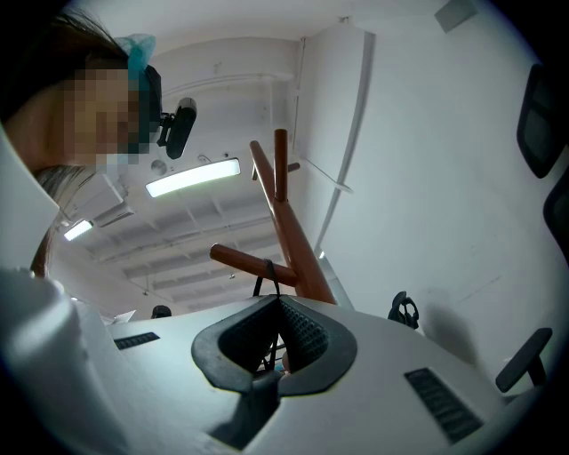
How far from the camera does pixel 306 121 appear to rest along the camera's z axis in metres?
1.295

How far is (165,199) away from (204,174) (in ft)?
4.243

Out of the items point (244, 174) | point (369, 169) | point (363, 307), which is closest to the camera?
point (369, 169)

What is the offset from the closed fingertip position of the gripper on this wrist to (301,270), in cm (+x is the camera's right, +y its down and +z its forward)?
(2.4, -0.9, 2.5)

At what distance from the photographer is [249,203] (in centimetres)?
265.5

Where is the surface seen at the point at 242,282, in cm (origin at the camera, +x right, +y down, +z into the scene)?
(-174.2, 224.5, 512.7)

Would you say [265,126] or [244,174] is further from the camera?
[244,174]

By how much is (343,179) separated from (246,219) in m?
2.005

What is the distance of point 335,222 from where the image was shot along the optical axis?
1.433 meters

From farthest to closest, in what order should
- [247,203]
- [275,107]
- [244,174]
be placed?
[247,203]
[244,174]
[275,107]

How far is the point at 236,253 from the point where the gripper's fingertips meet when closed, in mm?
54

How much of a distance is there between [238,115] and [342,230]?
1942 millimetres

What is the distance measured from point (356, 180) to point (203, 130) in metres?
1.952

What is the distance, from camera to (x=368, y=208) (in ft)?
3.153

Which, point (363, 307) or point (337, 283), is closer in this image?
point (363, 307)

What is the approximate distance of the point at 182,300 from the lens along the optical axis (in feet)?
15.548

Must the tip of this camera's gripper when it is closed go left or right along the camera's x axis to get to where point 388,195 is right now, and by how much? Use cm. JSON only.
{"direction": "right", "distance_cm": 70.6}

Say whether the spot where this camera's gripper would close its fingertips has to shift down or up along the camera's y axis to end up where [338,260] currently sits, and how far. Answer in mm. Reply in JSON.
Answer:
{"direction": "down", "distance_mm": 355}

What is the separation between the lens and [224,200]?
238.8 cm

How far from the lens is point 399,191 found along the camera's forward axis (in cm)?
67.9

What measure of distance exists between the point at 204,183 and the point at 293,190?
1523 millimetres

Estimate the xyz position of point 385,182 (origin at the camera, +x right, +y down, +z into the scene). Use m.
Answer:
(0.675, -0.301, 0.758)

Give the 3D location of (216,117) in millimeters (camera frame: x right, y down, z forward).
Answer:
(-889, -1424, 1348)

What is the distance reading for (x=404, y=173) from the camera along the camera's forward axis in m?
0.616

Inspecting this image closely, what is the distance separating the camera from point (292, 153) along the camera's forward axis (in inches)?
71.80

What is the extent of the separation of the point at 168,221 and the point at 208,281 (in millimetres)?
3016

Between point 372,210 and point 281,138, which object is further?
point 372,210
